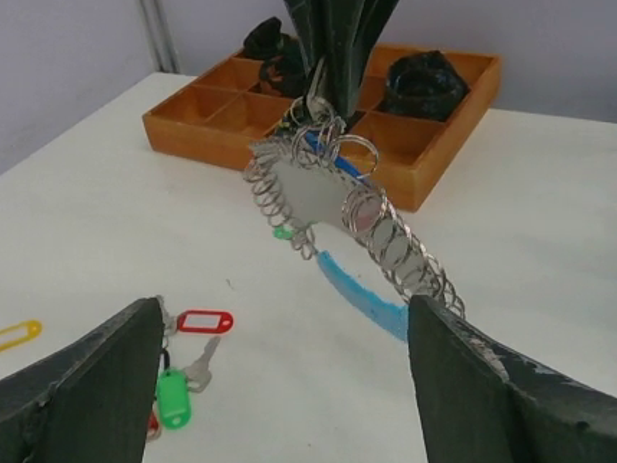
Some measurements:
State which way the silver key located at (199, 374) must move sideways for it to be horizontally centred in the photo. Right.
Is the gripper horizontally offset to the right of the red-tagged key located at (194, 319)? Yes.
